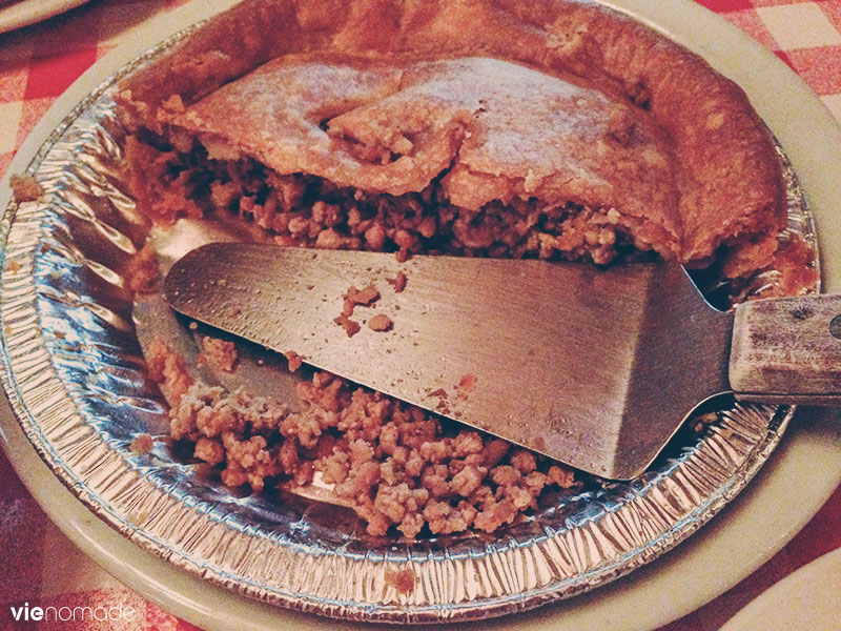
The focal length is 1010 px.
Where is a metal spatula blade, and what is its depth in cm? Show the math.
Location: (484, 340)
Endpoints: (168, 281), (723, 386)
Apparent size = √((723 − 168)² + (386 − 281)²) = 565 px
Actual size ≈ 15.0 cm
Depth = focal length × actual size ÷ apparent size = 1010 × 15.0 ÷ 565 = 26.8 cm
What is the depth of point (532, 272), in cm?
28.0
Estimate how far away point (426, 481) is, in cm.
25.3
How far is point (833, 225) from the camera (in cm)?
28.1
